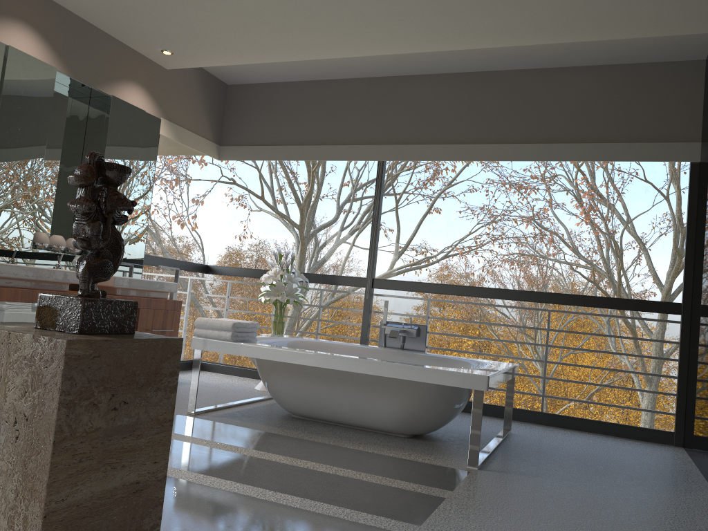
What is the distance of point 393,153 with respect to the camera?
5.69 m

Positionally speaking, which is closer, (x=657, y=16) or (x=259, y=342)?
(x=657, y=16)

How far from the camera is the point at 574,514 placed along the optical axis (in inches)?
105

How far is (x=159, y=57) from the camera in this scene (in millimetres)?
5317

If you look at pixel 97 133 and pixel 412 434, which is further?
pixel 97 133

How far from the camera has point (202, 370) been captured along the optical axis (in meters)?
6.26

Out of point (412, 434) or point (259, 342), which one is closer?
point (412, 434)

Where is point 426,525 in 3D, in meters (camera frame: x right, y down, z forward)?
(0.28, 1.02, 2.35)

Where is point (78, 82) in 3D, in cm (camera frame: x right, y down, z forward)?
(-212, -136, 471)

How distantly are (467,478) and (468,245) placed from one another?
421 cm

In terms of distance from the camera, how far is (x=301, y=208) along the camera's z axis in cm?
1716

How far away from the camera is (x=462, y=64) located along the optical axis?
17.6 feet

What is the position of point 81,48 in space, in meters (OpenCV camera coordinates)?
(-2.09, -1.62, 4.69)

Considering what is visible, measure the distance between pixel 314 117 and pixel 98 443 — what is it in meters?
5.19

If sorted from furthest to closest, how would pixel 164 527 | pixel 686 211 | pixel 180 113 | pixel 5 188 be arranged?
pixel 686 211 > pixel 180 113 > pixel 5 188 > pixel 164 527

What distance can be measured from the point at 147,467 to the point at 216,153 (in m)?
5.38

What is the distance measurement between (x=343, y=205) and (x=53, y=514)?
18.9 m

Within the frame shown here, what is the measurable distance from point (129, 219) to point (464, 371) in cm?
326

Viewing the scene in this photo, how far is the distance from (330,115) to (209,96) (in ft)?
4.19

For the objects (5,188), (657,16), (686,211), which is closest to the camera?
(657,16)

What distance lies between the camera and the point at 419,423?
12.6 ft

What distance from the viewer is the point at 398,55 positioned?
5.31m

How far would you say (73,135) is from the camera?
4.93 meters
